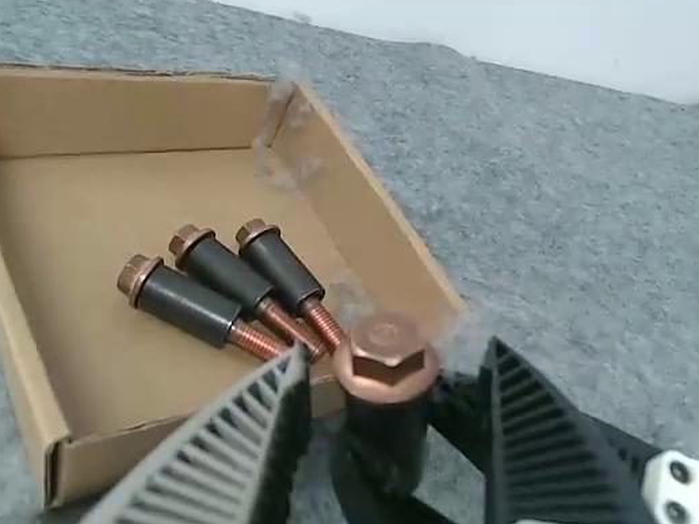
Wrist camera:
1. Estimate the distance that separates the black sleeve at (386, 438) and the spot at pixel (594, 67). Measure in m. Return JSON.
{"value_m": 0.621}
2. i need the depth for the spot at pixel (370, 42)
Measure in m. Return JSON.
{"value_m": 0.523}
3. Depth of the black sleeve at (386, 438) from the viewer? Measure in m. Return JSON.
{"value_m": 0.128}
